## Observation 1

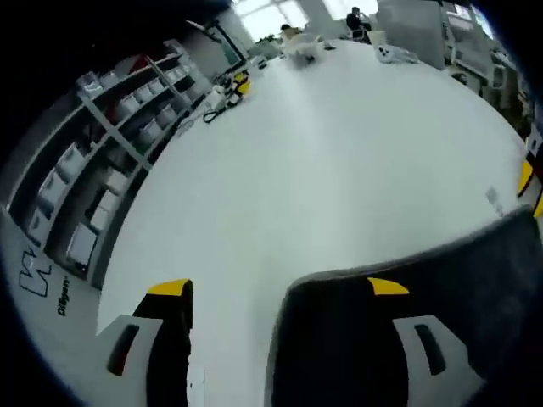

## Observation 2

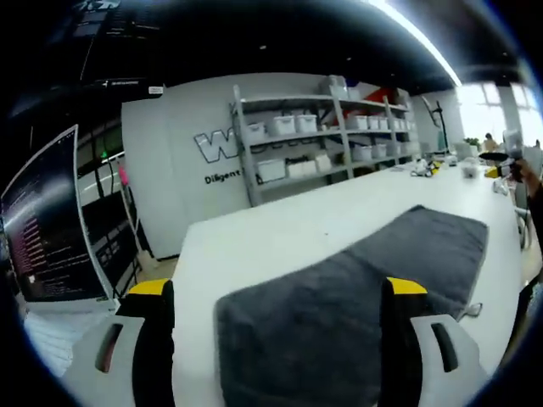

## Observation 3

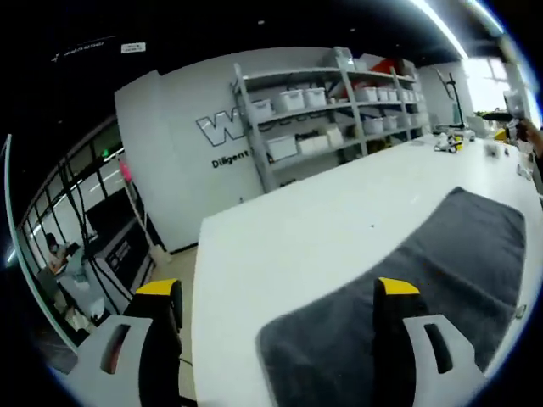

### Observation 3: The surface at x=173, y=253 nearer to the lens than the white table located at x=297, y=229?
no

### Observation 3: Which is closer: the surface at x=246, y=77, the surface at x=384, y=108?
The surface at x=246, y=77 is nearer the lens.

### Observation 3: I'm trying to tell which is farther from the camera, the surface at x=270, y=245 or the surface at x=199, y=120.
The surface at x=199, y=120 is deeper.

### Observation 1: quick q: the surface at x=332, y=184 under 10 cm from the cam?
no

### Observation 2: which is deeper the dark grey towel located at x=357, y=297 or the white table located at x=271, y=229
Probably the white table.

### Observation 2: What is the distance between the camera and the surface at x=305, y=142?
Close to 298.4 cm.

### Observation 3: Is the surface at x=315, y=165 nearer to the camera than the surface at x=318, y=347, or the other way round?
It's the surface at x=318, y=347.

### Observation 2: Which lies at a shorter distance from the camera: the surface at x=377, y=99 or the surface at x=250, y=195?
the surface at x=250, y=195

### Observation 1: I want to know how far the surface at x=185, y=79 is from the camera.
Somewhere near 300.0 cm.

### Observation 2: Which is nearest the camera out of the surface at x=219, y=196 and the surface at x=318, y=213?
The surface at x=318, y=213, it seems.

